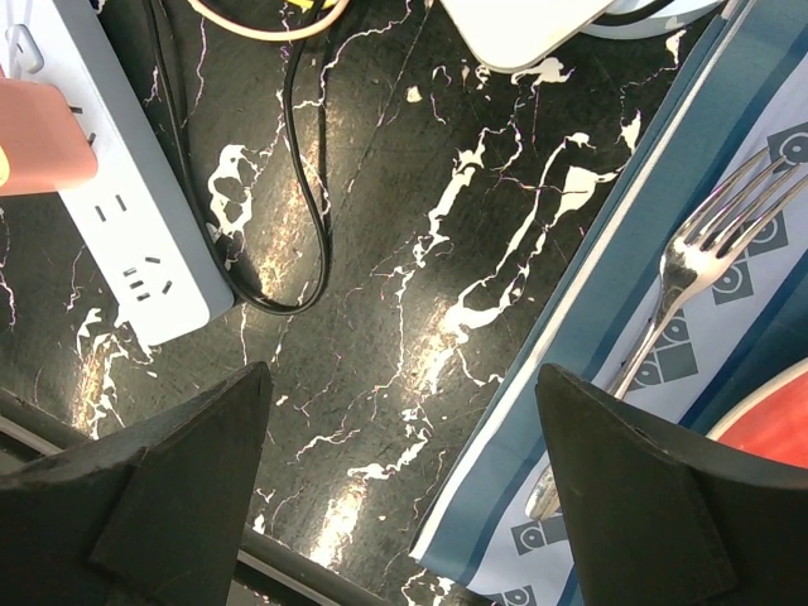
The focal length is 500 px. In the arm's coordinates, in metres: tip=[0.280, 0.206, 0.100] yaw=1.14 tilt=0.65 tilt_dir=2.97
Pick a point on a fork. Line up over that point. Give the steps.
Fork: pixel (711, 239)
Where the gripper would land: (441, 304)
Error right in the image ~ 0.111 m
Error up in the image ~ 0.033 m
Image right, in the arm's axes = (cos(yaw), sin(yaw)) = (cos(1.14), sin(1.14)) = (0.418, 0.909)
Image up, in the arm's axes = (-sin(yaw), cos(yaw)) = (-0.909, 0.418)
Move = error right * image right + error up * image up = 0.111 * (0.418, 0.909) + 0.033 * (-0.909, 0.418) = (0.016, 0.115) m
New position = tip + move = (0.280, 0.206) + (0.016, 0.115) = (0.296, 0.321) m
Distance to move = sqrt(0.016**2 + 0.115**2) = 0.116 m
Lined up already (within 0.02 m)? 0.116 >= 0.02, so no
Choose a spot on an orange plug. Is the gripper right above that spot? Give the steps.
Orange plug: pixel (46, 154)
Where the gripper would land: (441, 304)
Error right in the image ~ -0.149 m
Error up in the image ~ 0.068 m
Image right, in the arm's axes = (cos(yaw), sin(yaw)) = (cos(1.14), sin(1.14)) = (0.418, 0.909)
Image up, in the arm's axes = (-sin(yaw), cos(yaw)) = (-0.909, 0.418)
Move = error right * image right + error up * image up = -0.149 * (0.418, 0.909) + 0.068 * (-0.909, 0.418) = (-0.124, -0.107) m
New position = tip + move = (0.280, 0.206) + (-0.124, -0.107) = (0.156, 0.099) m
Distance to move = sqrt((-0.124)**2 + (-0.107)**2) = 0.164 m
Lined up (within 0.02 m)? 0.164 >= 0.02, so no
